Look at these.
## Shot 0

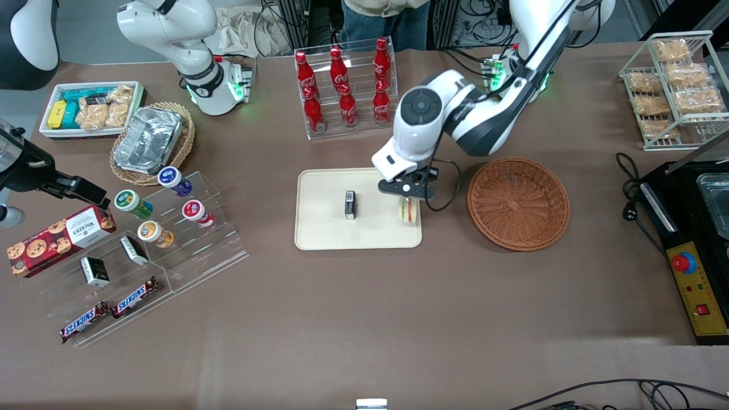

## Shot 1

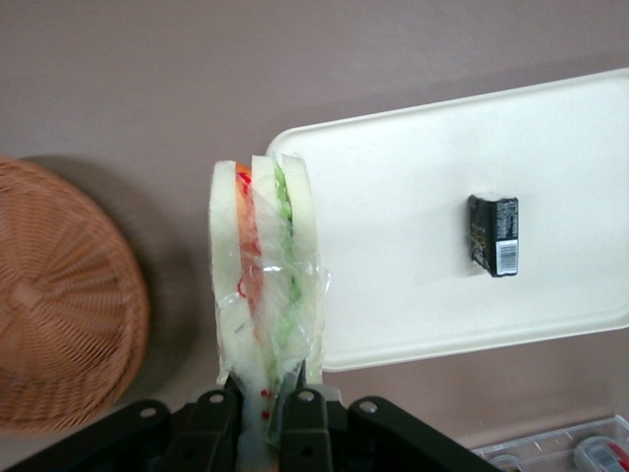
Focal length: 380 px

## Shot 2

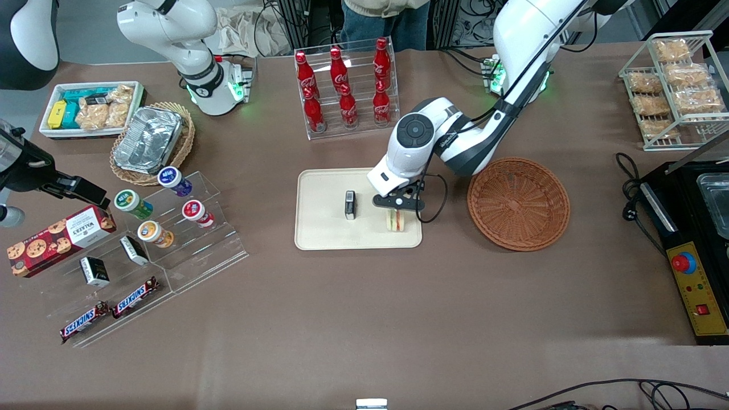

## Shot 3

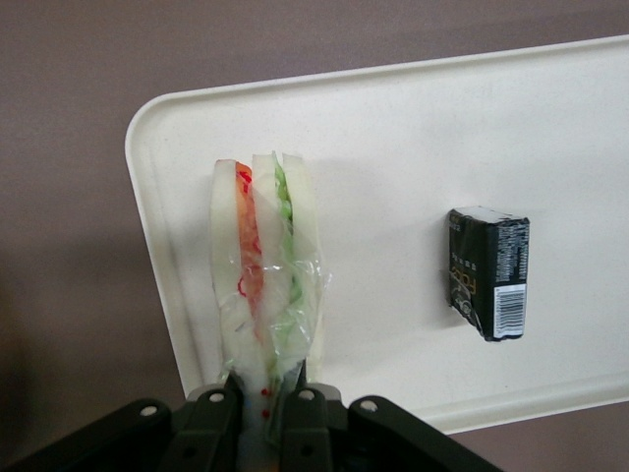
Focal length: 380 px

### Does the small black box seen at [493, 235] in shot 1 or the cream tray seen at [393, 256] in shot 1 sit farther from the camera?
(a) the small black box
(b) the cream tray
b

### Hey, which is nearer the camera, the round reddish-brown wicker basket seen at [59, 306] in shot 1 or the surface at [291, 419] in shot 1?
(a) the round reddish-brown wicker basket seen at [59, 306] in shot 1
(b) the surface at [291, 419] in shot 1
b

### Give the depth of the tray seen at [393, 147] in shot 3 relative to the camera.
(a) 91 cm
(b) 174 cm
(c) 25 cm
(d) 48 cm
c

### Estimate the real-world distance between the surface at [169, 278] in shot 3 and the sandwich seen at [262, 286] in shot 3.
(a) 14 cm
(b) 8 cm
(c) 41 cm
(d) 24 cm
a

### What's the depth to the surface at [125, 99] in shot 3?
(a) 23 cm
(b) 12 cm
a

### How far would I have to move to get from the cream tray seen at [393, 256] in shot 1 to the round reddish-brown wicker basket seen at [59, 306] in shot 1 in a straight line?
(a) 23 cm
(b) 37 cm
b

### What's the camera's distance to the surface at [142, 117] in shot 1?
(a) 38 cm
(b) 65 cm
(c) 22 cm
a

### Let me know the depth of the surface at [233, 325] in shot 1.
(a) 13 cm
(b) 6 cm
a

